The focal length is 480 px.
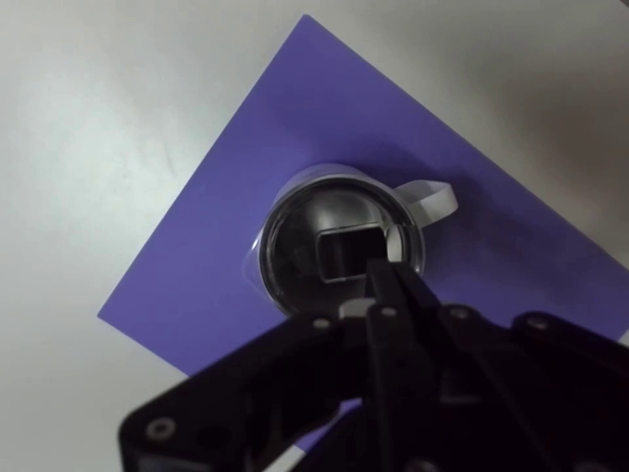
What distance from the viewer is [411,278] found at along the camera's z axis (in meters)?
0.152

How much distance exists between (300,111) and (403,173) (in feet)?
0.274

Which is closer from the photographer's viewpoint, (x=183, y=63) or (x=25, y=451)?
(x=183, y=63)

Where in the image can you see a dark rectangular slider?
(350, 252)

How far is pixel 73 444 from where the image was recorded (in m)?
0.378

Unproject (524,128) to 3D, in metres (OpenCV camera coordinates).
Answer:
(0.144, -0.074, 0.332)

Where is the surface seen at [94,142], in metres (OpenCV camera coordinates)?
(-0.152, -0.064, 0.330)

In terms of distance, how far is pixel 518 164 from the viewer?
33.7 cm

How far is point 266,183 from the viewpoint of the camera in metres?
0.336

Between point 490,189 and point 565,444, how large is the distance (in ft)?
0.940

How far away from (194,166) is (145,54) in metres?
0.079

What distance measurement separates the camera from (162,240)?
0.344 meters

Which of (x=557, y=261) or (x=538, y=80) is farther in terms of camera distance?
(x=557, y=261)

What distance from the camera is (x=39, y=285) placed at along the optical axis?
0.350 meters

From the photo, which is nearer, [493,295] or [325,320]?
[325,320]

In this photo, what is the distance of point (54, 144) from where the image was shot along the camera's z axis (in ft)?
1.081

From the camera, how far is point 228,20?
314 mm

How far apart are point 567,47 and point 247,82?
21.3cm
